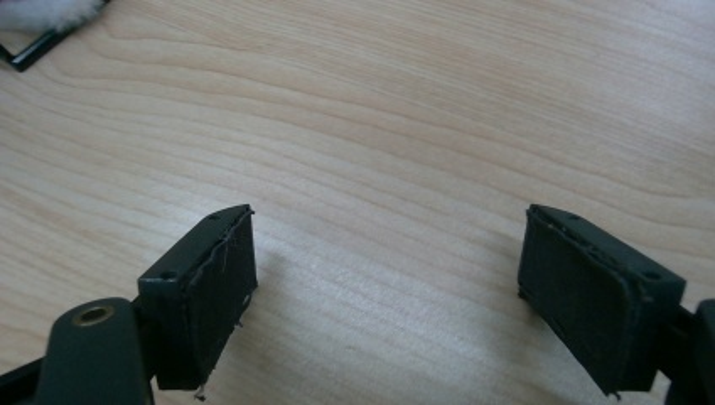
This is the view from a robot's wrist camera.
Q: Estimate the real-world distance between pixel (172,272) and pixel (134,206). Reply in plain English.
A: From pixel (172,272) to pixel (134,206) it is 0.071 m.
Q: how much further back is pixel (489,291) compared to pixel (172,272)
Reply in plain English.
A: From the camera, pixel (489,291) is more distant than pixel (172,272) by 0.045 m.
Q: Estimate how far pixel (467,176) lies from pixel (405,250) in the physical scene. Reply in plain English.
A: Between pixel (405,250) and pixel (467,176), the distance is 0.033 m.
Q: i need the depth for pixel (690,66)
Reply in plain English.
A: By my estimate, pixel (690,66) is 0.138 m from the camera.
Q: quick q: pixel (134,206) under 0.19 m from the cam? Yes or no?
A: yes
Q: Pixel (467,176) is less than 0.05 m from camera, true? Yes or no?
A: no
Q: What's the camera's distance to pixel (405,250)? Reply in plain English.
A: The z-distance from the camera to pixel (405,250) is 0.114 m.
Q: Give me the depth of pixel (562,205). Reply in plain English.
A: Pixel (562,205) is at a depth of 0.117 m.
